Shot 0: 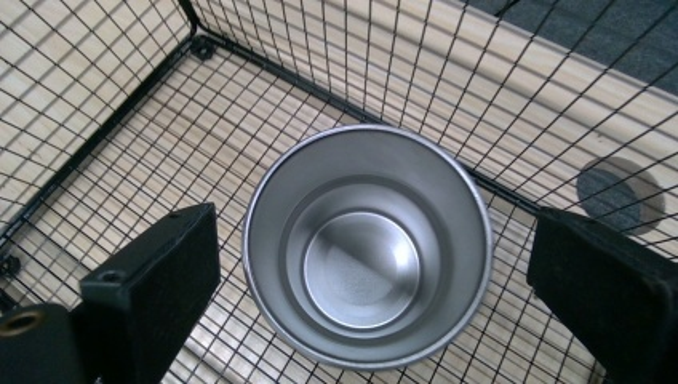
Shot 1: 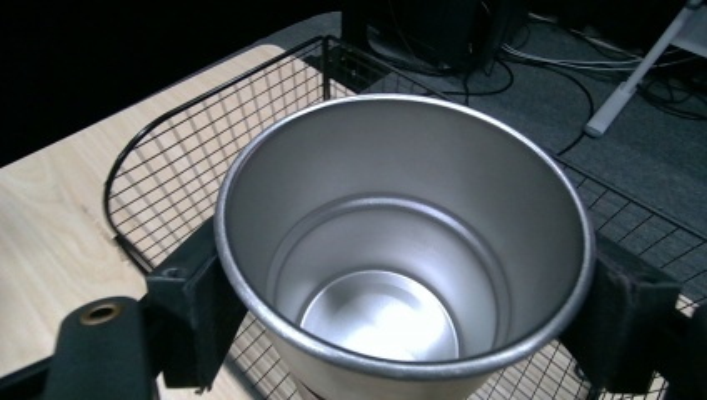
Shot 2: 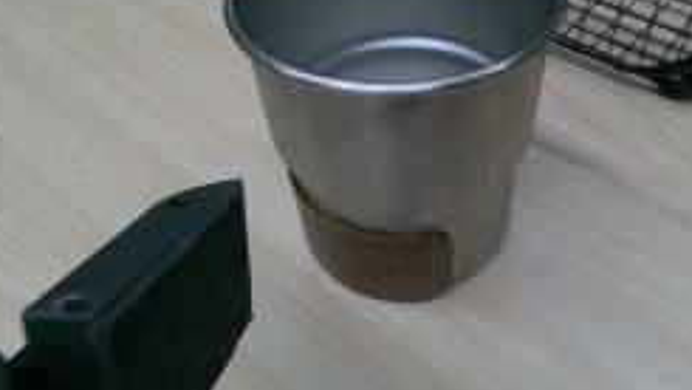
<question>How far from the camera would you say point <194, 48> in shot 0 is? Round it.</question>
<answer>Looks like 0.24m.</answer>
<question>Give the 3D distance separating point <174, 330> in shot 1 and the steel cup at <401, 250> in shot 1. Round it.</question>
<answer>Straight line: 0.08m.</answer>
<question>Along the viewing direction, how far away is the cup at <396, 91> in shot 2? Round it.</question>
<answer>I'd estimate 0.12m.</answer>
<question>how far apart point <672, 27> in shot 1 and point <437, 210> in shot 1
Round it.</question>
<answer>Around 1.87m, point to point.</answer>
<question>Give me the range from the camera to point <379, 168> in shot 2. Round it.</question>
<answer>I'd estimate 0.14m.</answer>
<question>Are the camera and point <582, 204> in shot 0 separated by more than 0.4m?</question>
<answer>no</answer>
